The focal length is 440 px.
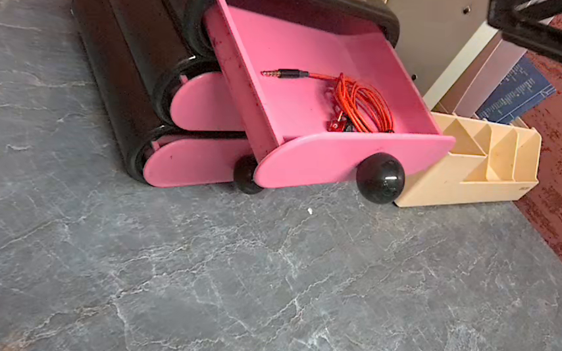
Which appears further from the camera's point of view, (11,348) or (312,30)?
(312,30)

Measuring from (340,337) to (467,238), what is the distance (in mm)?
287

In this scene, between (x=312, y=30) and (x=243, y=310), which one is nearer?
(x=243, y=310)

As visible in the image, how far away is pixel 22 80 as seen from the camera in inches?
14.43

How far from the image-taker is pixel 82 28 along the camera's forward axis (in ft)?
1.32

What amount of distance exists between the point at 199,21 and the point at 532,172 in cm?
62.9

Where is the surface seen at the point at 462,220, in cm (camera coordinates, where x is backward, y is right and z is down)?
(-59.7, 24.7, 5.6)

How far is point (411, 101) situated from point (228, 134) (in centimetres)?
14.8

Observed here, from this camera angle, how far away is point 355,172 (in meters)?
0.29

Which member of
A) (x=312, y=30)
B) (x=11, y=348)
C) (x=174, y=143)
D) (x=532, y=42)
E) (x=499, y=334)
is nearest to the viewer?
(x=532, y=42)

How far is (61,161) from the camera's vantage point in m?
0.34

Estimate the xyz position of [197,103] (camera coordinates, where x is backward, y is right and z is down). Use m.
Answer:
(-0.304, -0.056, -0.046)

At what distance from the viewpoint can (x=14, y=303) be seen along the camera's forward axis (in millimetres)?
259

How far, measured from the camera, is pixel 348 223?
0.46 meters

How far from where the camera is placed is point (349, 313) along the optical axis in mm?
382

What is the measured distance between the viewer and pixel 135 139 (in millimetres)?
331

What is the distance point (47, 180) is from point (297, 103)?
184 mm

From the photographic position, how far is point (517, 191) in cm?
67.7

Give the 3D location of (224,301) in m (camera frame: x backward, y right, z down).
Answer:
(-0.329, -0.041, 0.086)

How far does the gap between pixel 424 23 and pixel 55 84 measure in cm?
39.0

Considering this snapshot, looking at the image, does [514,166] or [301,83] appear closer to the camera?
[301,83]

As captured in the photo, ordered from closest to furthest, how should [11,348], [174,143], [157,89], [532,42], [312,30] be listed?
[532,42] → [11,348] → [157,89] → [174,143] → [312,30]

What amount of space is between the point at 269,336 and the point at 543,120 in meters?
0.64
